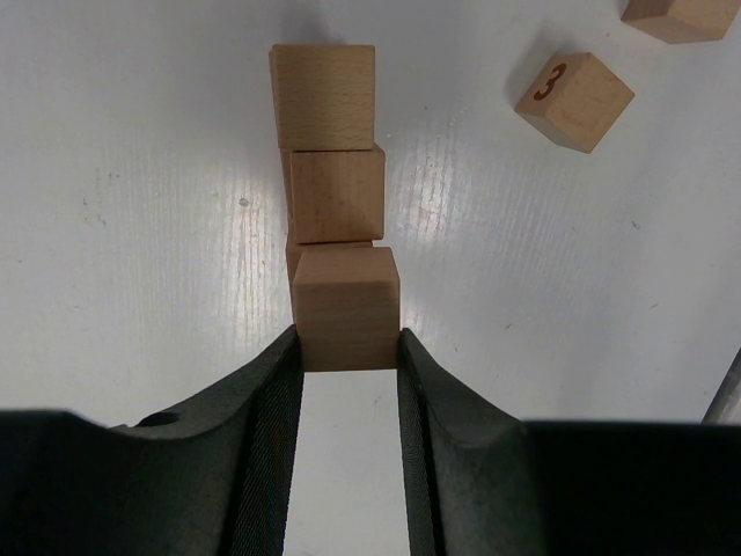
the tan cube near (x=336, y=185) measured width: 0.03 m
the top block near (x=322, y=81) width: 0.03 m
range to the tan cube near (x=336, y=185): 0.15 m
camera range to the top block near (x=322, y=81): 0.13 m
